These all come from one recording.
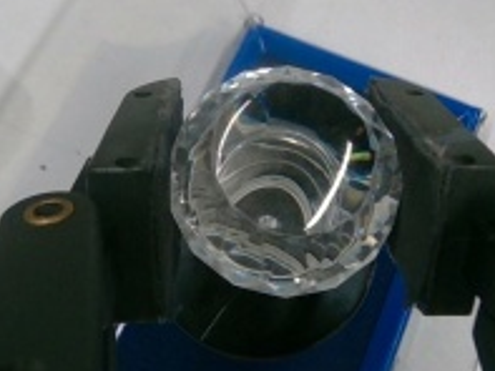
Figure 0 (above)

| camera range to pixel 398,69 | 19.9 cm |
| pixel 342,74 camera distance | 18.2 cm |
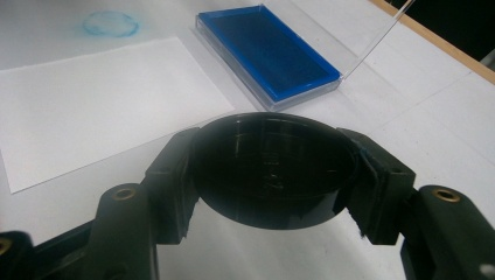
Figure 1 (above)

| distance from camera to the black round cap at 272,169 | 8.7 cm |
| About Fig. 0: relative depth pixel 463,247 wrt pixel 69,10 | -13.0 cm |
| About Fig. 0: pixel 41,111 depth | 19.6 cm |
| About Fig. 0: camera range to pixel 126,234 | 7.7 cm |
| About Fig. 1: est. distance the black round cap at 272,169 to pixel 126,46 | 20.8 cm |
